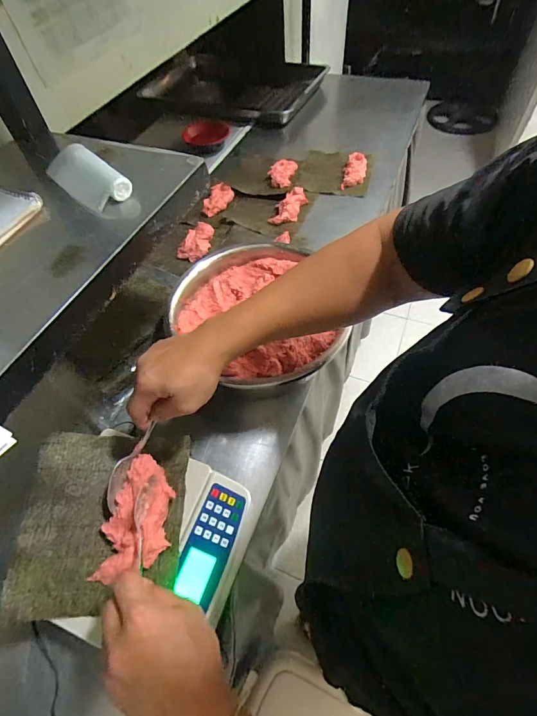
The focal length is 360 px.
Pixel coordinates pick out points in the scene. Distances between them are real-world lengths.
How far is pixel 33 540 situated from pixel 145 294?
1.380 ft

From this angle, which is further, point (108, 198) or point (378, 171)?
point (378, 171)

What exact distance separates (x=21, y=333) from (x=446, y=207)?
0.399 m

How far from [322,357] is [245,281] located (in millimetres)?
220

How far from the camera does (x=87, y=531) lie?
42.5cm

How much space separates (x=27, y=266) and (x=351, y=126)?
1.214m

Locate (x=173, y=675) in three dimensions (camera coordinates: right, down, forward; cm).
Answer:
(-7.6, 25.2, 28.4)

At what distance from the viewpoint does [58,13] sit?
56.9cm

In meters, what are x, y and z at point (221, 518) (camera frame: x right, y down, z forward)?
(-0.061, 0.211, 0.470)

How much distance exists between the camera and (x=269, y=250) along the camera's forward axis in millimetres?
640

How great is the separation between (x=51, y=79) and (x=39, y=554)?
0.715 metres

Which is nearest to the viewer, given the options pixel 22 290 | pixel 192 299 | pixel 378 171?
pixel 22 290

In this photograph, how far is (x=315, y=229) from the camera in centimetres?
85.8

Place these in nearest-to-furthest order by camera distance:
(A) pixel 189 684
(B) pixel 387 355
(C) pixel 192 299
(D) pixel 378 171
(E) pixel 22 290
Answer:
(A) pixel 189 684 → (E) pixel 22 290 → (C) pixel 192 299 → (D) pixel 378 171 → (B) pixel 387 355

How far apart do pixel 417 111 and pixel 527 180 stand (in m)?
1.331

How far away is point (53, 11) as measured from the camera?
0.559 metres

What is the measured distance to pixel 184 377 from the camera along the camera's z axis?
1.250 ft

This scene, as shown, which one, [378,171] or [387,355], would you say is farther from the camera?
[387,355]

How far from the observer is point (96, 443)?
47.3 centimetres

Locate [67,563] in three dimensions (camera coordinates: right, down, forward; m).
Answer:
(-0.228, 0.233, 0.405)

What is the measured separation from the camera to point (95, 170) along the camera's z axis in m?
0.426

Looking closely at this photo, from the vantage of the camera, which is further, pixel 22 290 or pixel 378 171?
pixel 378 171

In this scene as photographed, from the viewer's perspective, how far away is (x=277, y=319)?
392 mm
